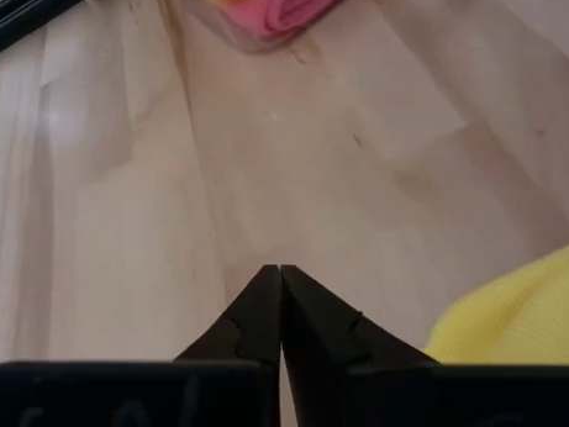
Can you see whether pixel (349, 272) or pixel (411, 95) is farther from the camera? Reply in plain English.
Pixel (411, 95) is more distant.
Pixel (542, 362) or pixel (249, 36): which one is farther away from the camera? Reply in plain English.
I'd go with pixel (249, 36).
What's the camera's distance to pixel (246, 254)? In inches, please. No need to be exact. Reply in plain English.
I'd say 8 in.
